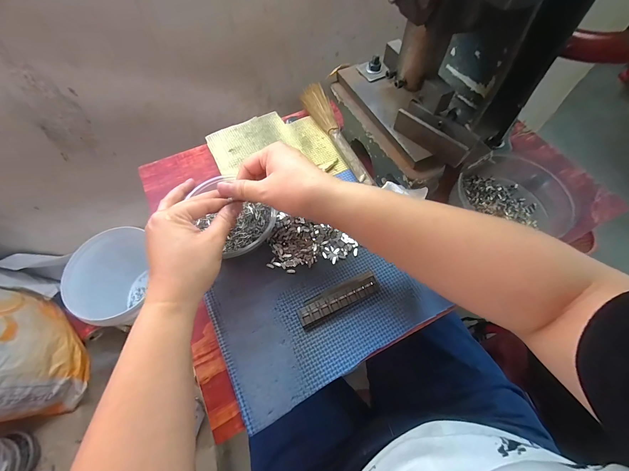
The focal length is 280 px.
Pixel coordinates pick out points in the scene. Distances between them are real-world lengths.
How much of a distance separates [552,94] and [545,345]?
31.47 inches

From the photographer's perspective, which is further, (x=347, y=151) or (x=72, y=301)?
(x=72, y=301)

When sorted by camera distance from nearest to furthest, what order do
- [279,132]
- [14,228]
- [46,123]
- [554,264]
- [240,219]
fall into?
[554,264], [240,219], [279,132], [46,123], [14,228]

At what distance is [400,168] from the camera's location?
342 mm

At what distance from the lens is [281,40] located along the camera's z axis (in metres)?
0.54

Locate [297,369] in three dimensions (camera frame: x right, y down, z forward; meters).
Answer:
(-0.018, 0.141, 0.295)

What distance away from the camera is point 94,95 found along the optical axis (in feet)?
1.71

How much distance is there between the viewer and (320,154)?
439 millimetres

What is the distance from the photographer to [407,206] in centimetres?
24.2

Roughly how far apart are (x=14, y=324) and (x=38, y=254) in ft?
0.86

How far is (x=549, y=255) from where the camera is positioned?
0.727 ft

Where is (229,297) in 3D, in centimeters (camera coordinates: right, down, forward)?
(-10.1, 7.3, 33.5)

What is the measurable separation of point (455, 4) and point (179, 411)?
1.337 ft

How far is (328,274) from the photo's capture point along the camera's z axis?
346mm

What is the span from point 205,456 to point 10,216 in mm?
792

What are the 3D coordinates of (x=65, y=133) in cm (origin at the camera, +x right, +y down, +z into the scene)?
(-49.2, -20.2, 55.6)

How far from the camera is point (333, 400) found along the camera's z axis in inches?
17.33

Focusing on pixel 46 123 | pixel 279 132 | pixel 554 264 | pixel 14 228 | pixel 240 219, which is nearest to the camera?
pixel 554 264

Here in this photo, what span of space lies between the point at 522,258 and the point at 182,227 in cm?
28.9

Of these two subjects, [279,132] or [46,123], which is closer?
[279,132]

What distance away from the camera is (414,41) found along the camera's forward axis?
0.953 feet

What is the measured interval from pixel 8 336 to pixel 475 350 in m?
0.90

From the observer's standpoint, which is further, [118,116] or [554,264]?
[118,116]
